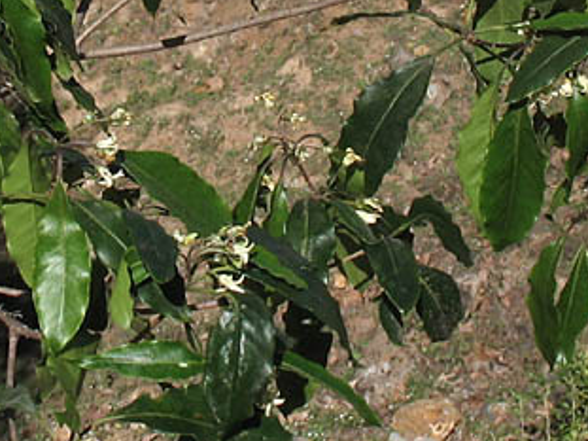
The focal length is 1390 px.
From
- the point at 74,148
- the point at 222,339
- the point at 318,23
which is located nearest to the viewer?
the point at 222,339

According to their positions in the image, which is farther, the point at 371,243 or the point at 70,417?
the point at 371,243

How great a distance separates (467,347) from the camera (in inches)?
218

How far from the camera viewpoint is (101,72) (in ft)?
26.3

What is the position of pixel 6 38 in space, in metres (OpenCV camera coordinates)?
(-0.35, -0.22, 1.67)

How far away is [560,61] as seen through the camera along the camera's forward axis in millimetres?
1444

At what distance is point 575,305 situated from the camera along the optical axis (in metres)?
1.58

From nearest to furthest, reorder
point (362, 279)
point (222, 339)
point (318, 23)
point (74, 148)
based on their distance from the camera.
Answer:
point (222, 339), point (74, 148), point (362, 279), point (318, 23)

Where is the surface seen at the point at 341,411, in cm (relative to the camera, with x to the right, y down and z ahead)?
(18, 74, 547)

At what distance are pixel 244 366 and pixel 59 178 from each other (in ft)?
0.88

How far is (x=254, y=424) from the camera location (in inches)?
54.9

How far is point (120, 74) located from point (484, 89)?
21.1 feet

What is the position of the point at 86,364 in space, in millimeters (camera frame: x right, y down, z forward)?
(-203, 140, 1355)

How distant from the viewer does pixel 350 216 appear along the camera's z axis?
1.74m

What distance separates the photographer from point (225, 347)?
130cm

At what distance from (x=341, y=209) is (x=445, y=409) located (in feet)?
11.7

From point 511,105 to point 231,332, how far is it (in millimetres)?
405

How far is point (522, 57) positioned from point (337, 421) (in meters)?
3.95

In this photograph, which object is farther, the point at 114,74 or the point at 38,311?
the point at 114,74

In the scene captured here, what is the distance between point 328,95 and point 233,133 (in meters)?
0.52

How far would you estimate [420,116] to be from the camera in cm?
677

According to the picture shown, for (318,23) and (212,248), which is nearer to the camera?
(212,248)

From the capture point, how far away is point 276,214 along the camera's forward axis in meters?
1.86
